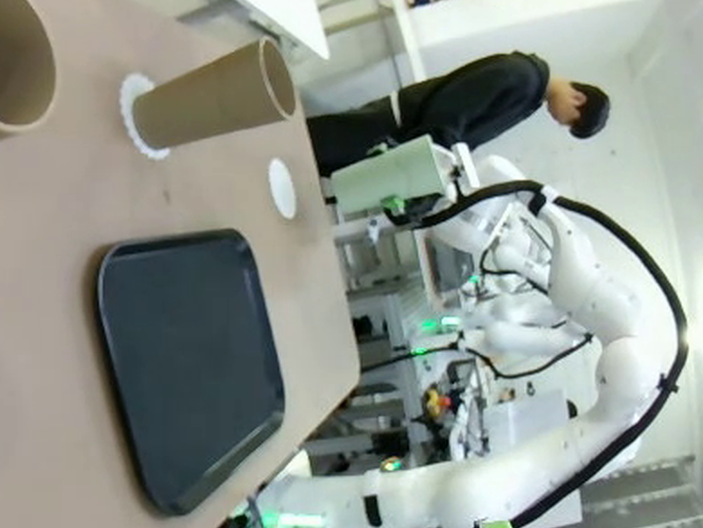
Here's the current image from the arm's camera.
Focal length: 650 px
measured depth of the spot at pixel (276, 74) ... 67.0 cm
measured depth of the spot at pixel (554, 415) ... 262.6 cm
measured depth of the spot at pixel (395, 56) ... 397.2 cm
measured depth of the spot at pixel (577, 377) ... 425.8 cm
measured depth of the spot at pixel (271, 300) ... 90.0 cm
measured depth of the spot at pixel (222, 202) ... 81.6 cm
